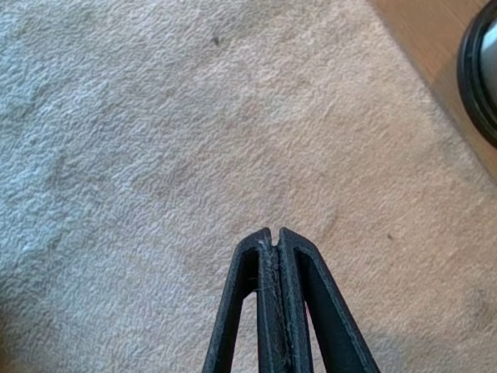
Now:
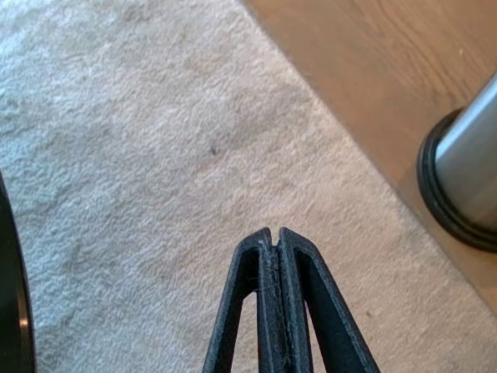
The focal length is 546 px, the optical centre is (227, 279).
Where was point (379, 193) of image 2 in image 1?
[411, 92]
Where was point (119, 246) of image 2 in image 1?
[109, 158]
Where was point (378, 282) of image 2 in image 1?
[403, 199]
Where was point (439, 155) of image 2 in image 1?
[487, 45]
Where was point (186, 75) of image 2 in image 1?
out of view
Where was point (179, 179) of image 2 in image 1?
[176, 76]
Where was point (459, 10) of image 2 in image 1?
out of view
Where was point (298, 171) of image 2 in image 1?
[316, 65]
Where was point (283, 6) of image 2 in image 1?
out of view
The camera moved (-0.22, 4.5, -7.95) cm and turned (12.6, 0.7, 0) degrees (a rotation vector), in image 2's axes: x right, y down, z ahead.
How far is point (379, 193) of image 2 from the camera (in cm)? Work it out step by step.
Match in image 1: (411, 92)
Lens distortion: small
With the camera's turn undone = (411, 92) rotated by (-12.6, -0.7, 0) degrees = (395, 219)
Disparity in y = 219 − 193 = 26 px
Pixels from centre = 219 − 279 = -60 px
Depth = (focal length × move down − pixels from centre × move ahead) ÷ disparity = (546 × 4.5 − (-60) × (-7.95)) ÷ 26 = (2457 − 477) ÷ 26 = 1980 ÷ 26 = 76.2 cm
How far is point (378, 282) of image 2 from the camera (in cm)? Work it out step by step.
Match in image 1: (403, 199)
Lens distortion: small
With the camera's turn undone = (403, 199) rotated by (-12.6, -0.7, 0) degrees = (394, 320)
Disparity in y = 320 − 282 = 38 px
Pixels from centre = 320 − 279 = 41 px
Depth = (focal length × move down − pixels from centre × move ahead) ÷ disparity = (546 × 4.5 − 41 × (-7.95)) ÷ 38 = (2457 − (-325.95)) ÷ 38 = 2782.95 ÷ 38 = 73.2 cm
